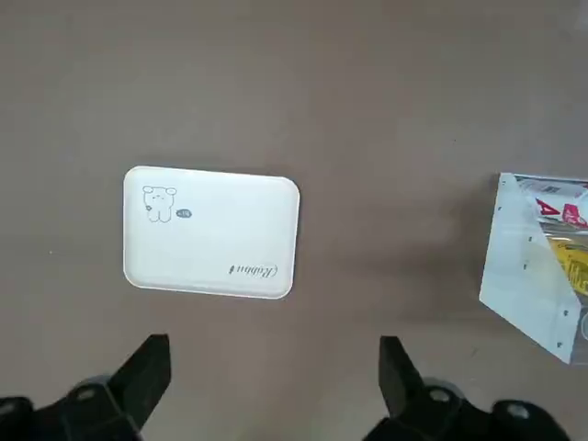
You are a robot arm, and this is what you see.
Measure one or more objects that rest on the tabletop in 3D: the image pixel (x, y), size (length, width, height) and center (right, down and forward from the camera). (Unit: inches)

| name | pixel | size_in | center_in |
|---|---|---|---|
| white rectangular tray | [524, 282] | [8.9, 0.8, 8.3] | [13.9, 1.9, 21.0] |

